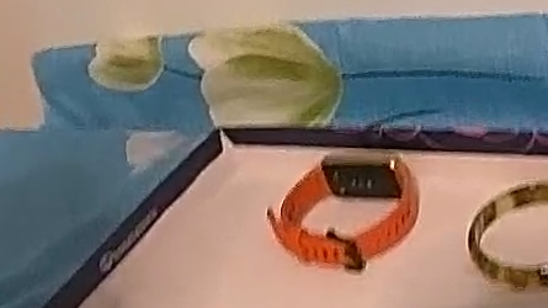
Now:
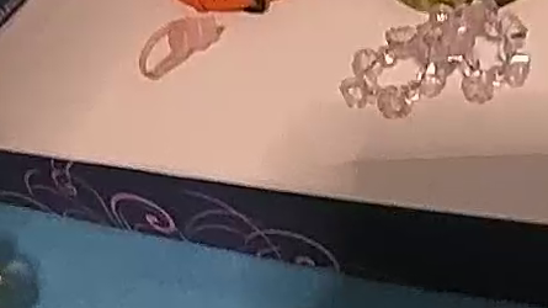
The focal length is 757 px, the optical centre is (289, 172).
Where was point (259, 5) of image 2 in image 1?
[356, 264]
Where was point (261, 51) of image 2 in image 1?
out of view
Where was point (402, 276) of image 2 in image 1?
out of view
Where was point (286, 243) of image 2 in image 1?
out of view
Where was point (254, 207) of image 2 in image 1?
out of view
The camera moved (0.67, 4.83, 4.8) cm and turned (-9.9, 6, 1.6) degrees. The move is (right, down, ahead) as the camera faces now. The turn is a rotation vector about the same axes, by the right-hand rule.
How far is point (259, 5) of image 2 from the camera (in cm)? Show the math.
Match in image 1: (356, 264)
Lens distortion: small
Corrected for the turn = (356, 264) rotated by (9.9, -6, -1.6) degrees = (277, 132)
Parallax in y = 132 - 5 = 127 px
Pixels from centre = 132 - 172 = -40 px
Depth = (focal length × move down - pixels from centre × move ahead) / parallax = (757 × 4.83 - (-40) × 4.8) / 127 = (3656.31 - (-192)) / 127 = 3848.31 / 127 = 30.3 cm
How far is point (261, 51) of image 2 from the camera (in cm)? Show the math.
Match in image 1: out of view, so can't triangulate
Estimated depth ≈ 27.9 cm
